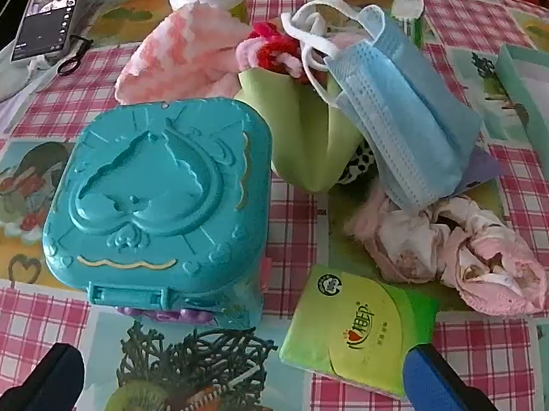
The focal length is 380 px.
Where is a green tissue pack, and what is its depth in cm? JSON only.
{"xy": [354, 330], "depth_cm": 14.8}
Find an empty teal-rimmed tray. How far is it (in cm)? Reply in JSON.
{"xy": [545, 162], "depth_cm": 18.9}
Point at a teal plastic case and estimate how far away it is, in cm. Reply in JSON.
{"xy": [158, 198], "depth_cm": 11.2}
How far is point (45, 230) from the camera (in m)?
0.119
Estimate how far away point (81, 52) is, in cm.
31.4
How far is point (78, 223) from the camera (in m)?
0.116
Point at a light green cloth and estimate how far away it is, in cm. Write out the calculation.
Pixel: (305, 131)
Edges: (240, 84), (343, 171)
Size in the image = √((343 - 240)² + (171 - 84)²) = 135 px
Real size ≈ 6.4 cm
Depth = focal length · real size / size in the image = 380 · 6.4 / 135 = 18.0 cm
